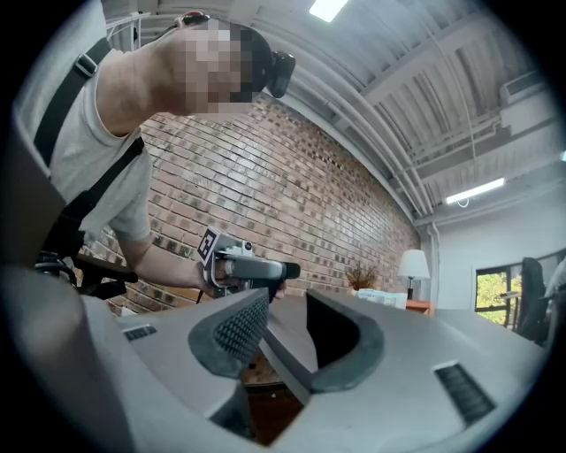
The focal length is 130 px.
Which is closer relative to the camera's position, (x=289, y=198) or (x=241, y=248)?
(x=241, y=248)

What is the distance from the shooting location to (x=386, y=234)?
4.804ft

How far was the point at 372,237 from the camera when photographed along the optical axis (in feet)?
4.179

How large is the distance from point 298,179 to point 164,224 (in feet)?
2.811

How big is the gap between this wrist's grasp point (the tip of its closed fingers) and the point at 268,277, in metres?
0.053

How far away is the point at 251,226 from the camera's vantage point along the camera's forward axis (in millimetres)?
707

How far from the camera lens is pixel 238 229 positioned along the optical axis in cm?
67.1

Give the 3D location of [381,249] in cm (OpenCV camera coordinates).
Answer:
(112.8, 27.9, 133.6)

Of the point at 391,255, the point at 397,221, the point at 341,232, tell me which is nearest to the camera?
the point at 341,232

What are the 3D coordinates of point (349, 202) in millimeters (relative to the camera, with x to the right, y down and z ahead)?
(619, -224, 1178)

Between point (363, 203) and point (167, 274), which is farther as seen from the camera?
point (363, 203)

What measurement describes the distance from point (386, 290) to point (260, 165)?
6.161ft

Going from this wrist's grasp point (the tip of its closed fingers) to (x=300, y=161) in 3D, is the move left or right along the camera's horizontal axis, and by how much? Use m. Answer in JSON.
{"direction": "right", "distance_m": 0.132}

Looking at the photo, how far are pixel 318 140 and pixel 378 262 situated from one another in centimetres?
142.4

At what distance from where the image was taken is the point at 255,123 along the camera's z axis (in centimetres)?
86.0

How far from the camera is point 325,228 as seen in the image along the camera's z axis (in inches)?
37.77

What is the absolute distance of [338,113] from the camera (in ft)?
3.756

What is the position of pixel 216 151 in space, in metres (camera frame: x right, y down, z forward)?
(-0.406, -0.443, 0.688)

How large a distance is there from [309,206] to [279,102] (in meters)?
1.137

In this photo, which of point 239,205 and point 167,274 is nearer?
point 167,274

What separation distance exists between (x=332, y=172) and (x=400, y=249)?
167.4cm

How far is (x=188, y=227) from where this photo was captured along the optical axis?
56.2 centimetres

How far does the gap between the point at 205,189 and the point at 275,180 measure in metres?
0.426

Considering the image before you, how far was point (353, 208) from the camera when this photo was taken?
1.188m

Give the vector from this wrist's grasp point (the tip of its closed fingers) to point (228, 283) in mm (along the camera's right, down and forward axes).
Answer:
(-85, 43, 96)

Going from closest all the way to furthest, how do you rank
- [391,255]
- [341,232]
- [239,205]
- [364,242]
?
[239,205] → [341,232] → [364,242] → [391,255]

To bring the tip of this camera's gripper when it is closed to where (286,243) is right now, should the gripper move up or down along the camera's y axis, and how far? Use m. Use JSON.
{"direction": "down", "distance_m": 0.053}
